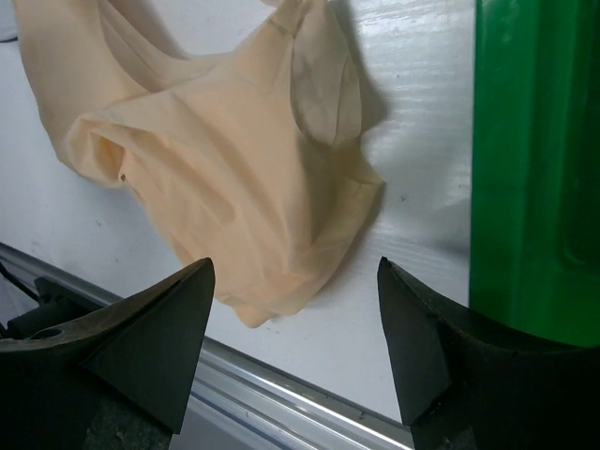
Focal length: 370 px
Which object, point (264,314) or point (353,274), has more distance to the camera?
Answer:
Point (264,314)
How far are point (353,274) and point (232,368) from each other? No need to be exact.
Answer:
166mm
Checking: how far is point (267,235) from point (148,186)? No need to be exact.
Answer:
92mm
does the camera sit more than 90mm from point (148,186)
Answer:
Yes
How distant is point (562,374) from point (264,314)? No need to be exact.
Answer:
192mm
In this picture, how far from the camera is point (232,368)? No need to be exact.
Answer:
300mm
